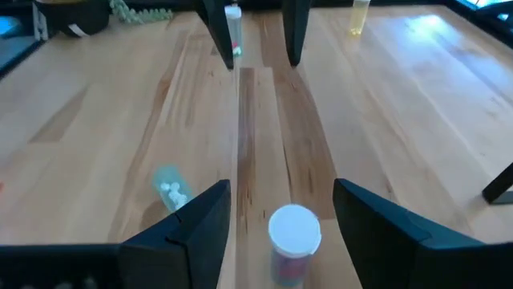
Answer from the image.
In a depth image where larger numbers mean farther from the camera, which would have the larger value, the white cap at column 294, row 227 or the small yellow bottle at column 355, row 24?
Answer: the small yellow bottle
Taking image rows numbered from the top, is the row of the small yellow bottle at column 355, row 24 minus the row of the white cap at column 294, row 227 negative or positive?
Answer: negative
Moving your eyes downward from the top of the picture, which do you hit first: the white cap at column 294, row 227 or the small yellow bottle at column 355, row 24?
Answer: the small yellow bottle
